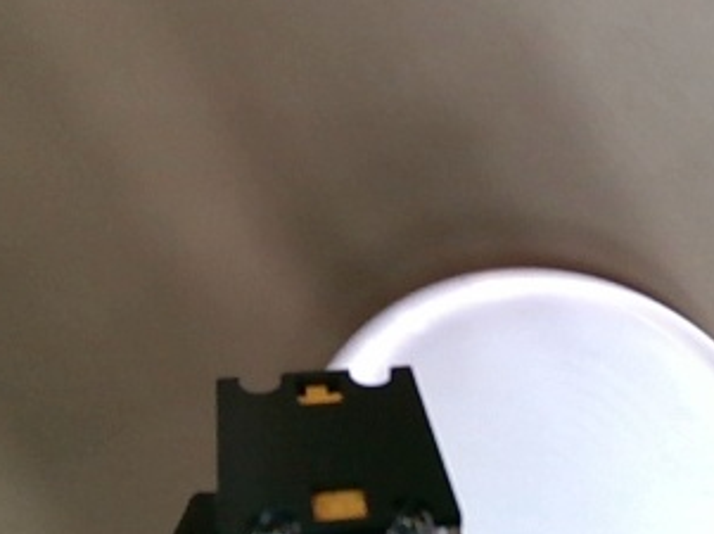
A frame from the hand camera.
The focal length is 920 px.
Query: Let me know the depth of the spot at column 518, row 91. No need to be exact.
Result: 13 inches
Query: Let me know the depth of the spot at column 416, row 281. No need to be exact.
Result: 14 inches
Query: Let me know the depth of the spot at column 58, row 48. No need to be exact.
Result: 15 inches
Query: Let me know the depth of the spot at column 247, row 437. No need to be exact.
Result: 5 inches
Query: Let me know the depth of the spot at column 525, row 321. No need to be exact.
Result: 14 inches
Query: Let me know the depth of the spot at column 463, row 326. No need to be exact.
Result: 14 inches
